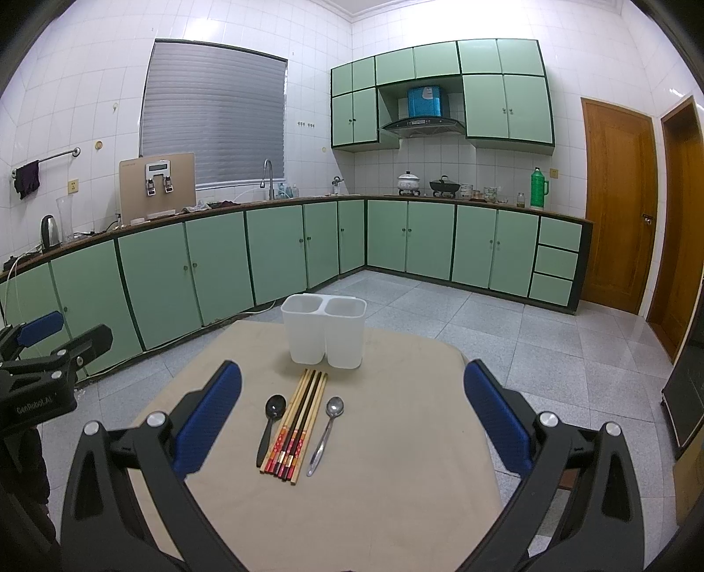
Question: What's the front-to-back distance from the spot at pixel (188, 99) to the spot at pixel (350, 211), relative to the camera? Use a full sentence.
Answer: The front-to-back separation from the spot at pixel (188, 99) back to the spot at pixel (350, 211) is 1.03 m.

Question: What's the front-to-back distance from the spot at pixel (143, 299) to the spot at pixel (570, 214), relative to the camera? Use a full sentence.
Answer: The front-to-back separation from the spot at pixel (143, 299) back to the spot at pixel (570, 214) is 0.64 m.

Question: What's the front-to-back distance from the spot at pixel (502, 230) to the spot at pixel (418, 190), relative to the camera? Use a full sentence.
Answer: The front-to-back separation from the spot at pixel (502, 230) back to the spot at pixel (418, 190) is 0.65 m.

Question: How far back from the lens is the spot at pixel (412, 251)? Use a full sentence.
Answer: From the lens, the spot at pixel (412, 251) is about 2.47 m away.

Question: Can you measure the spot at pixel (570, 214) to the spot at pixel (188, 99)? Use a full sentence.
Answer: The 3D distance between the spot at pixel (570, 214) and the spot at pixel (188, 99) comes to 3.44 m.

